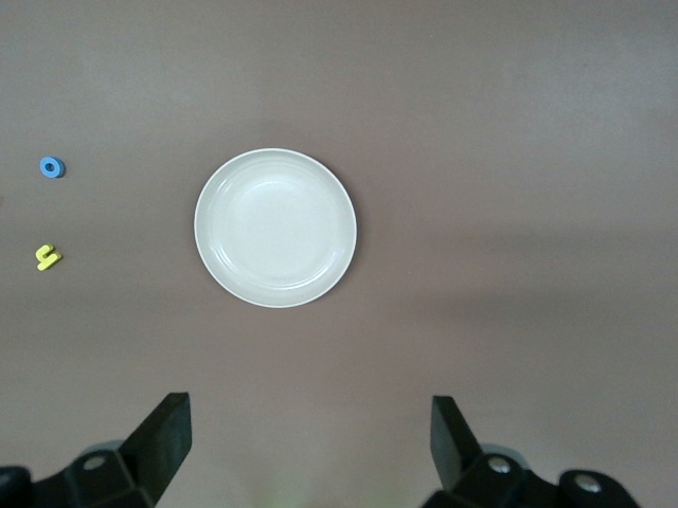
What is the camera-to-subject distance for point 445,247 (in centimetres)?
52.4

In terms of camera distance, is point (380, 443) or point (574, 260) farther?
point (380, 443)

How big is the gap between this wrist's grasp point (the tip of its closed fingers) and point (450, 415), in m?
0.057

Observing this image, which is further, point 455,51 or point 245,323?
point 245,323

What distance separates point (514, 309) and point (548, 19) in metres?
0.348

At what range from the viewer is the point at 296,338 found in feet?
1.845

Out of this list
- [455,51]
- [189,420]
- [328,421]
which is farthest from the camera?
[328,421]

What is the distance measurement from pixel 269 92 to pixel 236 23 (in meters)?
0.082

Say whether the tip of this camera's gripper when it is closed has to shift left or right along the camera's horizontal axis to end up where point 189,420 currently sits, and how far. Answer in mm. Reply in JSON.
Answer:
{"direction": "left", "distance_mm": 46}

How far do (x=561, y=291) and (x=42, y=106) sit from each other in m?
0.691

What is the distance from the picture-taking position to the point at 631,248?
518 mm

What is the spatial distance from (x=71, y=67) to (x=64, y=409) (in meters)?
0.476

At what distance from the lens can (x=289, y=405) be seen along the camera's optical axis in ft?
1.935

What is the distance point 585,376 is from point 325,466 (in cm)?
39.6

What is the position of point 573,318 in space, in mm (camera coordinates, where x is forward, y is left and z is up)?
(544, -310, -83)

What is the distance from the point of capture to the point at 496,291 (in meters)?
0.538

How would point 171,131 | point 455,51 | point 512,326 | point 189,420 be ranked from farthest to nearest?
1. point 512,326
2. point 171,131
3. point 455,51
4. point 189,420

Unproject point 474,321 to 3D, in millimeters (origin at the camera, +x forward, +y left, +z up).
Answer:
(549, -177, -88)

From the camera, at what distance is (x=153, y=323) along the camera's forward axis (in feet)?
1.845

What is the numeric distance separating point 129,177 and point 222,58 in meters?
0.187

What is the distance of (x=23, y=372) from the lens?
58.6cm

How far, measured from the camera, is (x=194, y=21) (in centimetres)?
46.4

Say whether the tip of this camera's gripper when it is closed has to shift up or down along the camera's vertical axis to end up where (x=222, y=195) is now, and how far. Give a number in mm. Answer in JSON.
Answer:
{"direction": "up", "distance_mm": 134}

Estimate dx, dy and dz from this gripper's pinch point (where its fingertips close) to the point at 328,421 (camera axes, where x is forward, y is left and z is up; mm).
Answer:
(431, 8, -182)

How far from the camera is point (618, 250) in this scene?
51.9 centimetres

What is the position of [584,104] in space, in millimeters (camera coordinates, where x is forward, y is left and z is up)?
(477, -285, 178)
